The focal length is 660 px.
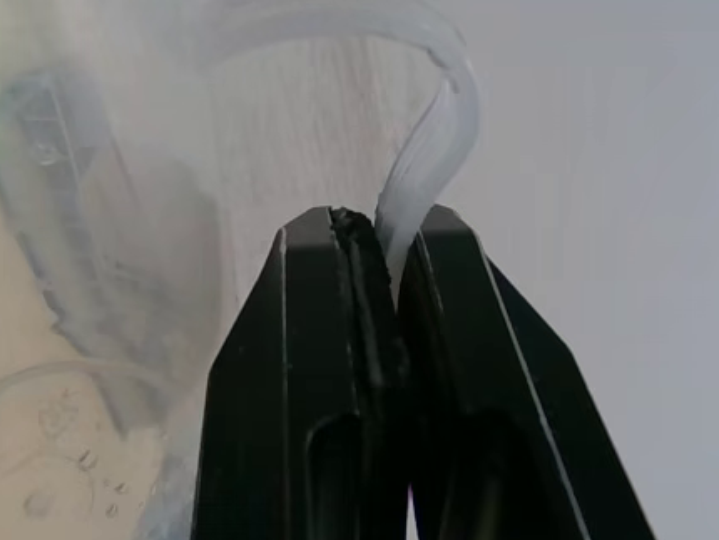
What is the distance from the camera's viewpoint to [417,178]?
0.247ft

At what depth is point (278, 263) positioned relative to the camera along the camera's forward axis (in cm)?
7.2

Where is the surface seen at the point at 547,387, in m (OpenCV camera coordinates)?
(0.017, 0.011, 0.062)

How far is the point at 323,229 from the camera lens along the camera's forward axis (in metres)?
0.071

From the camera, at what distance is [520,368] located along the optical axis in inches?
2.46

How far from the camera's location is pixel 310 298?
65mm

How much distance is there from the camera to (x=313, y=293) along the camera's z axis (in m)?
0.066

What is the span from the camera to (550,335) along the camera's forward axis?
0.220 ft

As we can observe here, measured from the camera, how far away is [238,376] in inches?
2.39

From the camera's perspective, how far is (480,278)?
6.9 cm
